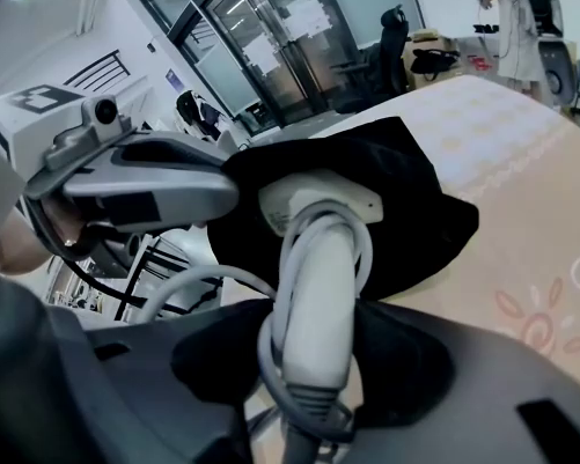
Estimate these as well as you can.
Give me the direct distance from the surface at 388,68 to the surface at 210,71. (in m) Round it.
=> 3.0
Estimate depth: the surface at 219,95. (in m) Round it.
=> 2.7
Distance of the surface at 219,95 relative to the surface at 309,81? (in m) Round it.
=> 1.8
